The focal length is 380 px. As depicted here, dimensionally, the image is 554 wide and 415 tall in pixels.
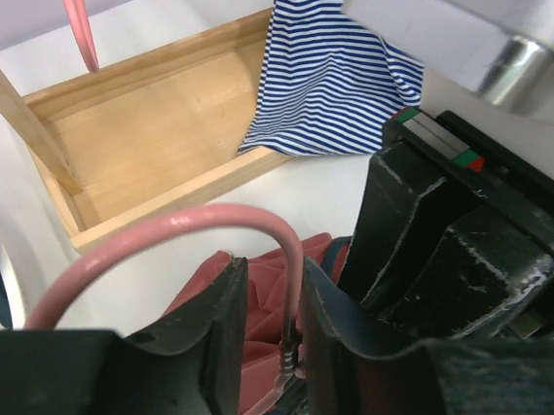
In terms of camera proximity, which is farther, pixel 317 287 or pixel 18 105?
pixel 18 105

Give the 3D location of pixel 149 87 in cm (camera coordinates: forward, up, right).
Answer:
(58.4, 18.4, -19.7)

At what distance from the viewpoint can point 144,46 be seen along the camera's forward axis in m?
0.626

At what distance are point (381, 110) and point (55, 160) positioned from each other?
438 millimetres

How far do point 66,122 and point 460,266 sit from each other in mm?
585

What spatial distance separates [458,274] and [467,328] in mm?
16

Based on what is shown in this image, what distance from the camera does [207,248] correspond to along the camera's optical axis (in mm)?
495

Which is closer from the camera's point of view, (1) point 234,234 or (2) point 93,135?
(1) point 234,234

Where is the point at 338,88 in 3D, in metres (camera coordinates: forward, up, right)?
(0.554, 0.171, 0.088)

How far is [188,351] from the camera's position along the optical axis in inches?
2.35

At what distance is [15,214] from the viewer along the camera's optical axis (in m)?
0.487

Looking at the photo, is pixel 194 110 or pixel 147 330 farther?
pixel 194 110

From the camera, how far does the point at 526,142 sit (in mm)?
92

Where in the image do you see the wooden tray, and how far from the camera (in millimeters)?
(149, 149), 542 millimeters

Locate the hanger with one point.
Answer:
[198,216]

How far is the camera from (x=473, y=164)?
0.102m

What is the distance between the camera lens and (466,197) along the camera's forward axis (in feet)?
0.330

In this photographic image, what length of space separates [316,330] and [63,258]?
0.476 meters

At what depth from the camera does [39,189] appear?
0.506 m
